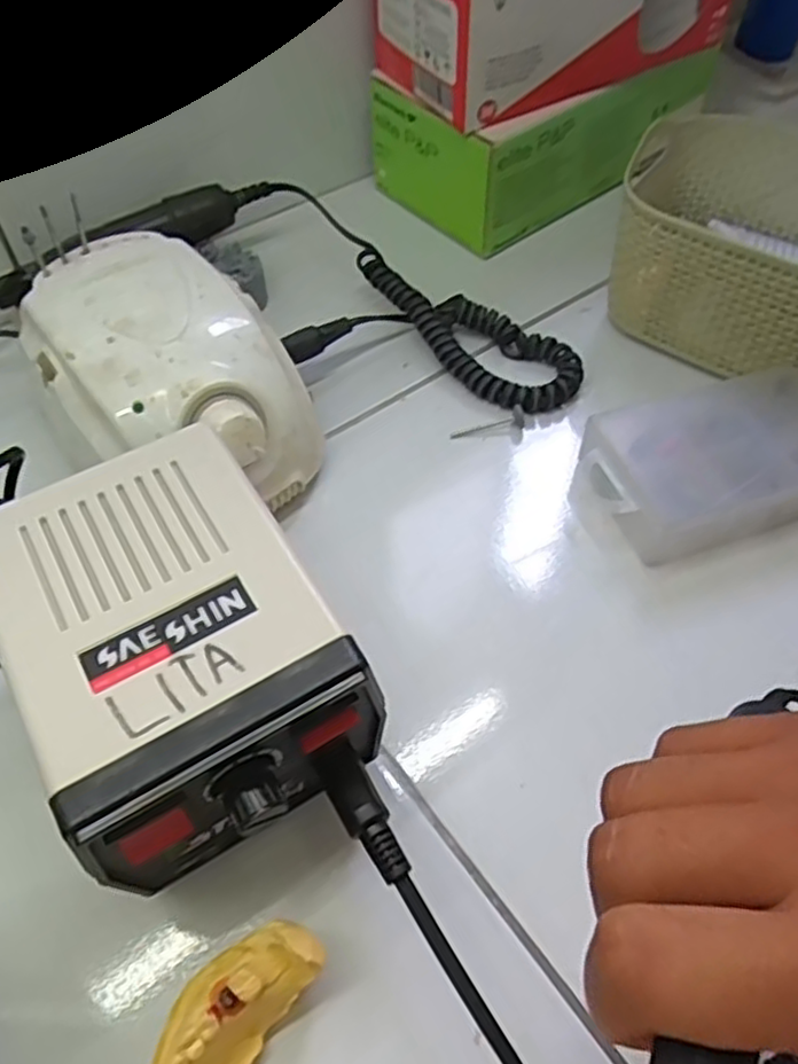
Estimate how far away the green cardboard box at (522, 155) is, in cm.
51.0
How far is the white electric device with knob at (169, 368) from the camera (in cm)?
35.6
